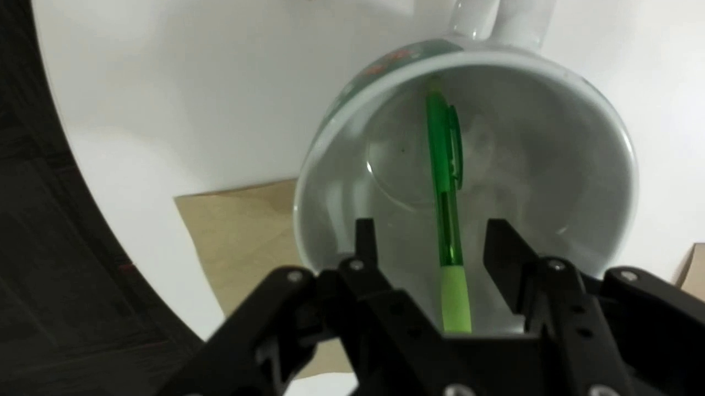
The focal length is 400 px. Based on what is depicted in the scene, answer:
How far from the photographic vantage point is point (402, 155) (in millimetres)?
213

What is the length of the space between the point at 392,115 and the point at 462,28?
5.2 cm

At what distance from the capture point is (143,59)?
19.9cm

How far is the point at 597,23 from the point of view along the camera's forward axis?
19.1 cm

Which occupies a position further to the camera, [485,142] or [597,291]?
[485,142]

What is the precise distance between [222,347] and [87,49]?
0.600 ft

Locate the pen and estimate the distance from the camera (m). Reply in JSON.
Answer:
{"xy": [443, 165], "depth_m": 0.173}

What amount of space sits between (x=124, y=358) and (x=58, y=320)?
0.775 feet

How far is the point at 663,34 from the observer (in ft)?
0.633

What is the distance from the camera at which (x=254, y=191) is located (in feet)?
0.750

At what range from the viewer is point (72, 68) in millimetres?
202

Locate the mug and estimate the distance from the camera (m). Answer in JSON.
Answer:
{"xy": [584, 165], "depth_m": 0.155}

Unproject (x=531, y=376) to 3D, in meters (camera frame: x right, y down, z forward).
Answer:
(0.036, 0.037, 0.084)

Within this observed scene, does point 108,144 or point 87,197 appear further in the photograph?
point 87,197

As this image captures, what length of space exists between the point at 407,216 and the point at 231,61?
0.120 meters

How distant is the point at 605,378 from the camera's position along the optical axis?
72 mm

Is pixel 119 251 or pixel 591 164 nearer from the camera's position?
pixel 591 164

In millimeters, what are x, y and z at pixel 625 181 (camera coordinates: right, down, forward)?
(92, -6, 137)

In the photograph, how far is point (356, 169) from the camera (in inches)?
8.19
